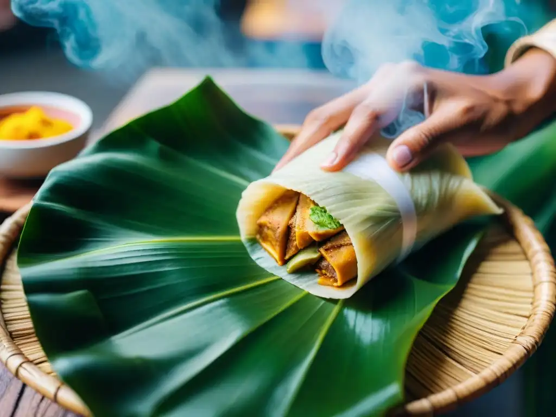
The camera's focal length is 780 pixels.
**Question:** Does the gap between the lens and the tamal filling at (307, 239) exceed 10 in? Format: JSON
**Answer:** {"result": true}

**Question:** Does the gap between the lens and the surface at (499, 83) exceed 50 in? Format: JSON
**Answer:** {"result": false}

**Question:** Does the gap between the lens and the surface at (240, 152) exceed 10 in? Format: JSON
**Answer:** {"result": true}

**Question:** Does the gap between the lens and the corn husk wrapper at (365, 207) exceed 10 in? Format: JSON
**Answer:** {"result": true}

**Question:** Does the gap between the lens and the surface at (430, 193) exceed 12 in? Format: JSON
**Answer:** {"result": true}

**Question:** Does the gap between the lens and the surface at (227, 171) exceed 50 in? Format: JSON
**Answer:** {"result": false}

